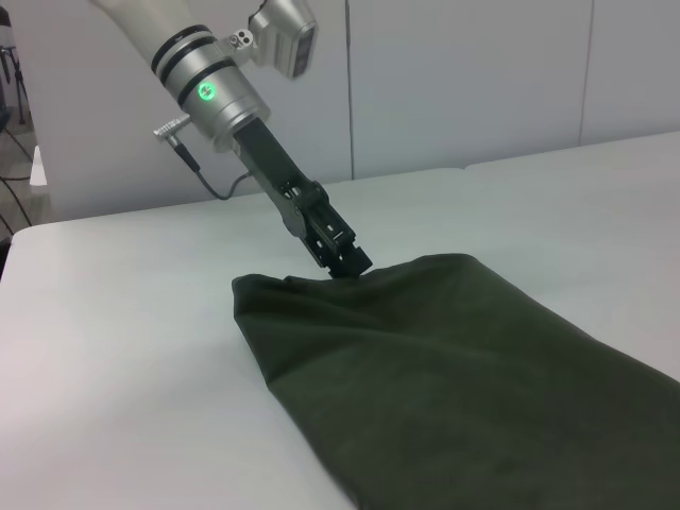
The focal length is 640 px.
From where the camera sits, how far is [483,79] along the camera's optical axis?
942mm

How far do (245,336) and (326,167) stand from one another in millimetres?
452

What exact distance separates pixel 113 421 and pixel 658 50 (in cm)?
97.8

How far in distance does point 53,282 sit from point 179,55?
276 millimetres

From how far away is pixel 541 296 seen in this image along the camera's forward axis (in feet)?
1.813

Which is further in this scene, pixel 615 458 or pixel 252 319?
pixel 252 319

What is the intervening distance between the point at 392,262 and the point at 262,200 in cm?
28.6

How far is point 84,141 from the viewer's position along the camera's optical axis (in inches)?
31.87

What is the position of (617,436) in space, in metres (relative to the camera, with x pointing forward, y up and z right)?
(0.380, -0.105, 0.159)

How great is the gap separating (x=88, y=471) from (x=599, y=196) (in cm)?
65.8

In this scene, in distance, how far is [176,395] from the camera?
0.449 m

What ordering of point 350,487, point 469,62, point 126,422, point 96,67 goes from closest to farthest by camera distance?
point 350,487
point 126,422
point 96,67
point 469,62

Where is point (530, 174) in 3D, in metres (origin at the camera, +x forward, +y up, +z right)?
(0.904, 0.115, 0.258)

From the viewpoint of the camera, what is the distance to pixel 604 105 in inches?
40.46

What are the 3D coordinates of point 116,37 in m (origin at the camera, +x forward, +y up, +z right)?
(0.774, 0.261, -0.273)

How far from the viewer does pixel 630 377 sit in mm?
434

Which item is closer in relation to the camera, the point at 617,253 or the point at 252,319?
the point at 252,319

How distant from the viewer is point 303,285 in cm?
56.9

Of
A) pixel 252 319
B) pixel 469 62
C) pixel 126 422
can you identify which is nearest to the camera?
pixel 126 422

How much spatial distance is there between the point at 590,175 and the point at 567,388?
53.2 centimetres

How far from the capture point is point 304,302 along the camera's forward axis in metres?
0.538

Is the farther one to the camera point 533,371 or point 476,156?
point 476,156

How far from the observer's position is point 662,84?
1048 mm
